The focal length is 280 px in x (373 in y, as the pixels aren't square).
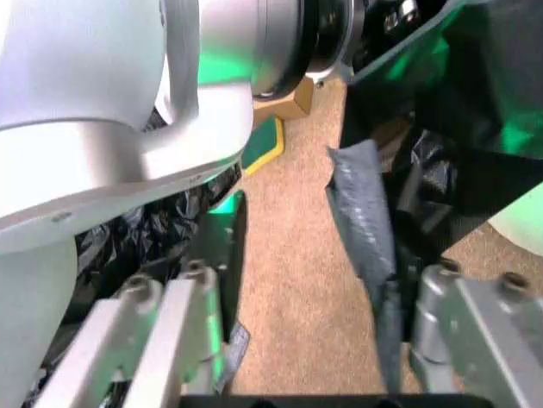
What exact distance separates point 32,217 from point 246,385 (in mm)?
533

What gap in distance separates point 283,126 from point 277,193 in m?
0.121

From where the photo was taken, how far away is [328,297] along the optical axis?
473mm

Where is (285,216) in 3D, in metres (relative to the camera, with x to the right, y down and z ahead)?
(0.029, 0.020, 0.576)

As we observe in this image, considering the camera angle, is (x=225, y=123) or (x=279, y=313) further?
(x=279, y=313)

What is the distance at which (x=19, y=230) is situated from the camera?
3.16 inches

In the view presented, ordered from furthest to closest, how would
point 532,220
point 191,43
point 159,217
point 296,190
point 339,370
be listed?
point 159,217 > point 296,190 > point 339,370 > point 532,220 > point 191,43

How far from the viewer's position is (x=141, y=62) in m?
0.085

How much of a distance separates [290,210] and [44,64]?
1.692 ft

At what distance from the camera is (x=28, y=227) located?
80 millimetres

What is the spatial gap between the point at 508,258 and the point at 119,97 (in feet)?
1.399

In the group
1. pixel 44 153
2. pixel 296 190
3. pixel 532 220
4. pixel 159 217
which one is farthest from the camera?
pixel 159 217

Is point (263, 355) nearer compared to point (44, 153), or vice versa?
point (44, 153)

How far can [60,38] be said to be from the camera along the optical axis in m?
0.068

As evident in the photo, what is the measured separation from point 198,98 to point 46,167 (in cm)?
5.6

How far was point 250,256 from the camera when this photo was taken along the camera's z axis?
2.010 feet

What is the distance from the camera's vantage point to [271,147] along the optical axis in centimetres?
62.1

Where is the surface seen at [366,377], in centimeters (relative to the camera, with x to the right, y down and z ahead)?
(14.1, 19.2, 40.9)

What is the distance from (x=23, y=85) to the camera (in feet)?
0.218

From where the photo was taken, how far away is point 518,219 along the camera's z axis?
13.36 inches

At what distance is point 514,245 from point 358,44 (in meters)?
0.309

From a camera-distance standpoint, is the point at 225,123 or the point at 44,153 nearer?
the point at 44,153

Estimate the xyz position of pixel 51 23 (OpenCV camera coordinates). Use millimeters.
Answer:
(-53, -33, 66)
